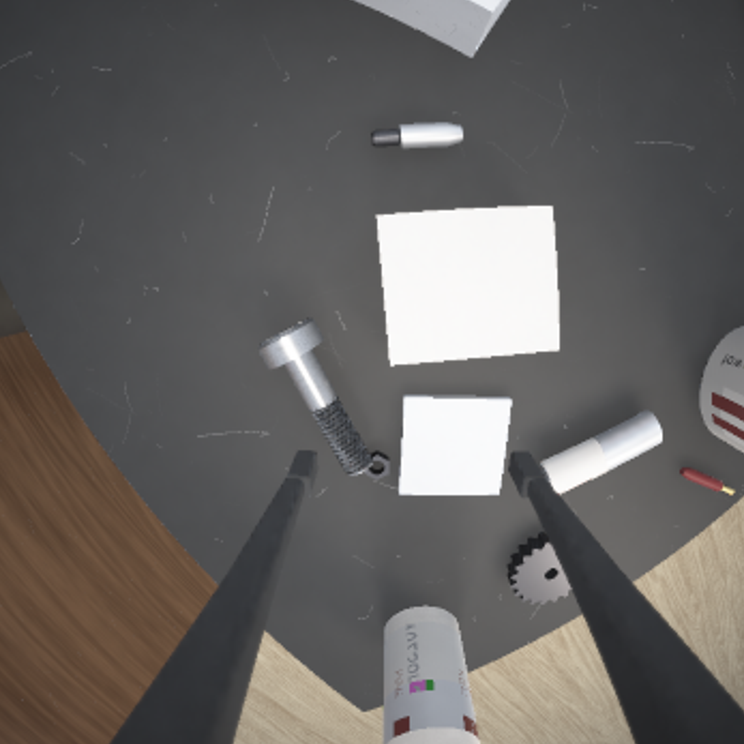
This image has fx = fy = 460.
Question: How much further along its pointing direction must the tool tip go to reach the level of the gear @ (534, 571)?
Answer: 7.7 cm.

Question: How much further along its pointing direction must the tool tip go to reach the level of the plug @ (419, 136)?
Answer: 8.6 cm.

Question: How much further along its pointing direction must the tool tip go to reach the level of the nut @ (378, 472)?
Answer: 8.7 cm.

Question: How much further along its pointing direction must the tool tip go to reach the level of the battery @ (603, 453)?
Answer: 7.3 cm.

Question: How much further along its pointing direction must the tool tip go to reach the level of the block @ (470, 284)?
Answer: 6.0 cm.

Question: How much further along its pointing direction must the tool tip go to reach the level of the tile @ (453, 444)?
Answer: 8.7 cm.

